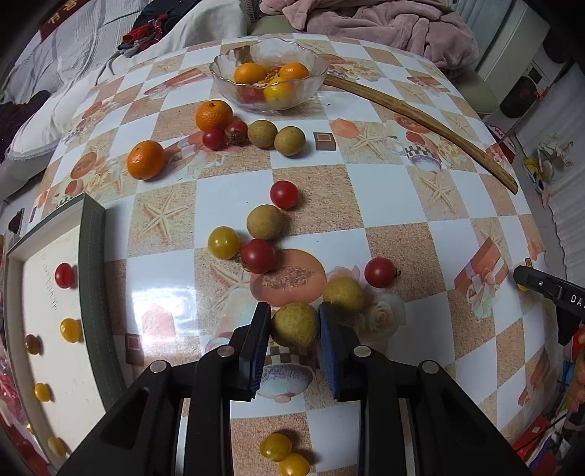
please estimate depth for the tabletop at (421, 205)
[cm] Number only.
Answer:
18.4
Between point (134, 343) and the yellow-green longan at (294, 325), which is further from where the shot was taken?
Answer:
point (134, 343)
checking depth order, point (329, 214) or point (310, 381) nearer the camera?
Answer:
point (310, 381)
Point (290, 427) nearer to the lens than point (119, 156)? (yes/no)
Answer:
Yes
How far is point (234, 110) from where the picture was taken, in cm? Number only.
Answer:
20.8
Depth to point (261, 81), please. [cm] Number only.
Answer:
19.9
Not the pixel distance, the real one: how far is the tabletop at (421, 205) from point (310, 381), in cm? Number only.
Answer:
17.6
